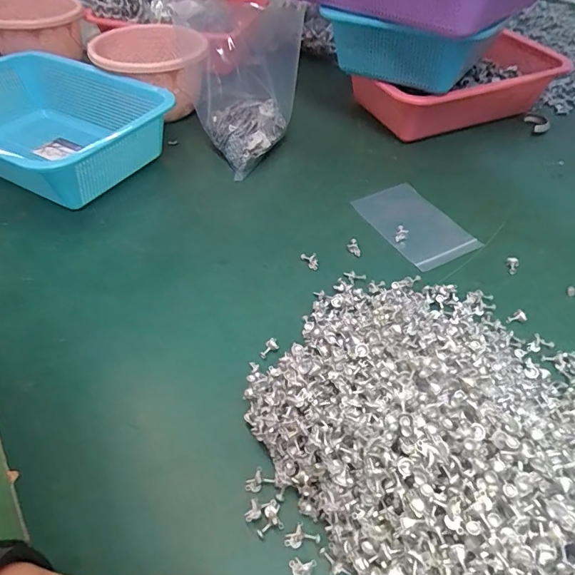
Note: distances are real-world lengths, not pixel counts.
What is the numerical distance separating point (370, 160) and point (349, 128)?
0.237 feet

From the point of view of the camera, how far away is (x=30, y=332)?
13.56 inches

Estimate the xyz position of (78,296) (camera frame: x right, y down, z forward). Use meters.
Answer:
(-0.183, 0.008, 0.374)

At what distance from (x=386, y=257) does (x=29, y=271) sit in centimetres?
33.2

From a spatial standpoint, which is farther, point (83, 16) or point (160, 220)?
point (83, 16)

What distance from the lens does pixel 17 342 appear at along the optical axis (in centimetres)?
33.6

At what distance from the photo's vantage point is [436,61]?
45.4 cm

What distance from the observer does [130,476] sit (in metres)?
0.282

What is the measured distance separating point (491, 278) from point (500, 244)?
2.14 inches

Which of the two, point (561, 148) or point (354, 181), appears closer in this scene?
point (354, 181)

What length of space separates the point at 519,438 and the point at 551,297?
20.4 centimetres

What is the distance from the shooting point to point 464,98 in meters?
0.502

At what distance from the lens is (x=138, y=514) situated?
265 mm

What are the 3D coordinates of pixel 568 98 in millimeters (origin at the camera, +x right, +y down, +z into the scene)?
(411, -276, 625)

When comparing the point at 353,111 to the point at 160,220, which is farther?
the point at 353,111

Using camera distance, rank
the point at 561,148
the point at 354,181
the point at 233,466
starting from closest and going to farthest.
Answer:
1. the point at 233,466
2. the point at 354,181
3. the point at 561,148

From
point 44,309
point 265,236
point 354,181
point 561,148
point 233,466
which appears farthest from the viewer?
point 561,148

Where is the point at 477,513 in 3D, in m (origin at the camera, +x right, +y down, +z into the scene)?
(0.090, 0.107, 0.203)

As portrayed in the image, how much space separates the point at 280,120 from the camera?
522 mm

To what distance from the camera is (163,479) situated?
28.1 centimetres

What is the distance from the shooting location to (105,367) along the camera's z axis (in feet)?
1.099

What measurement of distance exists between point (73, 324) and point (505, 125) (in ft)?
1.880

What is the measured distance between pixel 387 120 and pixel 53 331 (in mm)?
446
